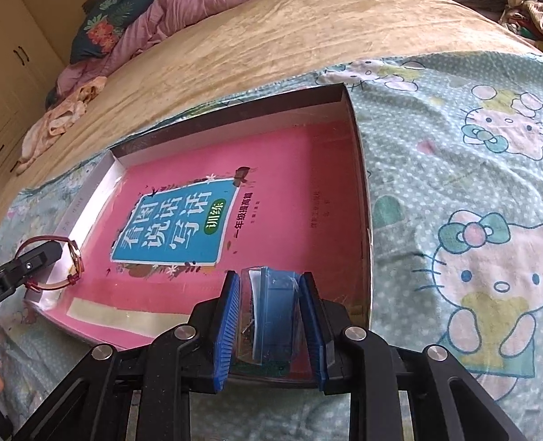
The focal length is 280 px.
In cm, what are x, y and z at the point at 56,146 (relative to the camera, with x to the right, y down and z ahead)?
(-69.8, -23.5, 66.7)

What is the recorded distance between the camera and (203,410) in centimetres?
12.9

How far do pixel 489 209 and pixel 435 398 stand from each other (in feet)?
0.454

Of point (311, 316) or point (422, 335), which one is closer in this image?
point (311, 316)

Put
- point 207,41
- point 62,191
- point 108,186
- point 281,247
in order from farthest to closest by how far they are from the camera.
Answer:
point 207,41 > point 62,191 > point 108,186 > point 281,247

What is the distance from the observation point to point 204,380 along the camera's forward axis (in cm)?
6.2

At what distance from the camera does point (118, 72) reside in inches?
38.99

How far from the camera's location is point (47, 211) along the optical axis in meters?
0.363

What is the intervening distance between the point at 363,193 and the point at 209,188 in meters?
0.139

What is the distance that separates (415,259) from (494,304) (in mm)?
54

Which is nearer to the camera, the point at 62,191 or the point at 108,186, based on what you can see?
the point at 108,186

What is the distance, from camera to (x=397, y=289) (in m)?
0.132

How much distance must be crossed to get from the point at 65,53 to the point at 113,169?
2795mm

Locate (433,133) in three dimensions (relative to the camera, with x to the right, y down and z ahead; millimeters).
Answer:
(131, -69, 187)

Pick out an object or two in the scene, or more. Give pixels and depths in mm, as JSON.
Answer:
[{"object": "blue card", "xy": [278, 313], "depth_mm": 113}]

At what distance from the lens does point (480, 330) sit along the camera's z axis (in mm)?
100

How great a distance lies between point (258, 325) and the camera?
11.2cm

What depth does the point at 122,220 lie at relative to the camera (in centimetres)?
25.7
